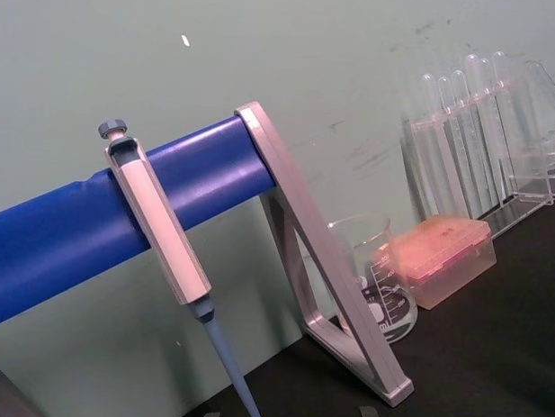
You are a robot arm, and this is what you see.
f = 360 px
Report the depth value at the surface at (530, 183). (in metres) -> The depth is 0.601m.
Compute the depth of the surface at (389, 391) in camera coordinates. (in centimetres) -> Looks like 34.0cm.
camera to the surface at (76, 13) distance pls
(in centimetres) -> 37.9cm or so.
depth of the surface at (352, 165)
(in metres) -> It's roughly 0.520m from the lens.
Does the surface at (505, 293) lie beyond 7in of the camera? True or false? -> True
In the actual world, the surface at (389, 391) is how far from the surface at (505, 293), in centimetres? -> Straight line: 20.7cm.
